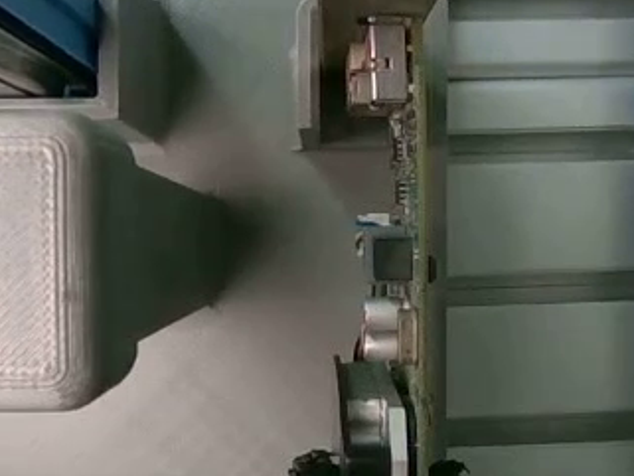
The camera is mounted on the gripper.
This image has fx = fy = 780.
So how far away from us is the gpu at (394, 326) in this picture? 15.1 centimetres
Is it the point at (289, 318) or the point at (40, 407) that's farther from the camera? the point at (289, 318)
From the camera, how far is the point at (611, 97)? 21.4 centimetres
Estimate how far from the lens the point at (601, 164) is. 21.4 centimetres
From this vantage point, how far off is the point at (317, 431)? 21.3 centimetres
